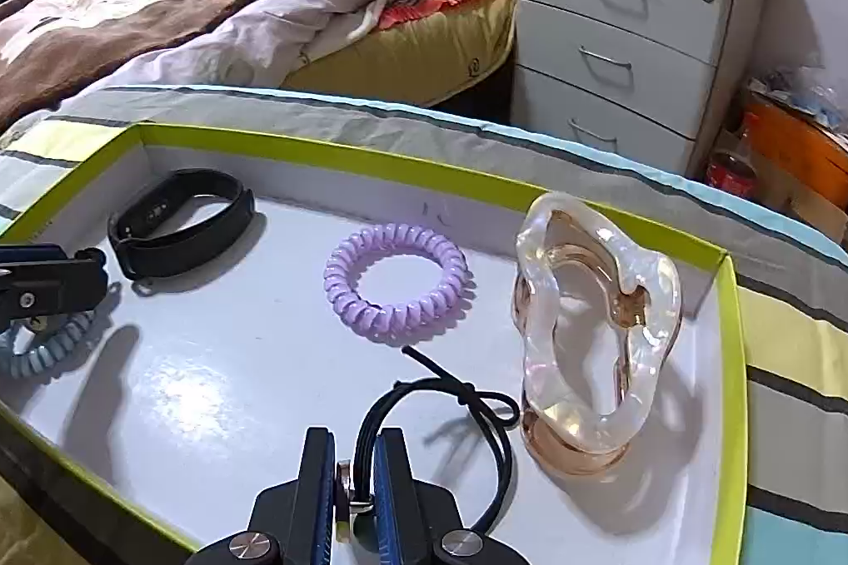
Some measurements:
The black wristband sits 19.2cm from the camera.
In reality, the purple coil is 5.2cm wide.
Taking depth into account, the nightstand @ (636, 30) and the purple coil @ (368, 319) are 79.6cm apart.
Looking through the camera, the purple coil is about 17.2cm away.
